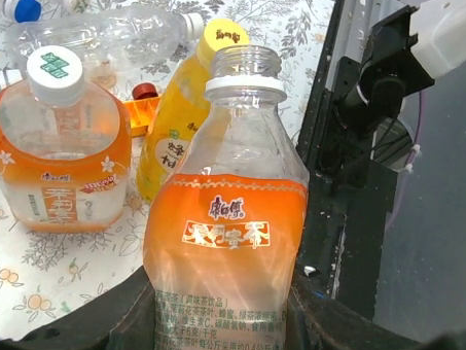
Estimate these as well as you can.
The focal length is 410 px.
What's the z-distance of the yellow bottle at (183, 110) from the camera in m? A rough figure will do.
roughly 0.28 m
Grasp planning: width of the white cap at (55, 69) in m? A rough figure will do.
roughly 0.03 m
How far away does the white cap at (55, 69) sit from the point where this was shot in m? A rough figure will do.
roughly 0.22 m
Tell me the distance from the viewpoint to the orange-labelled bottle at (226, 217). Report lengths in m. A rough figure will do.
roughly 0.11 m
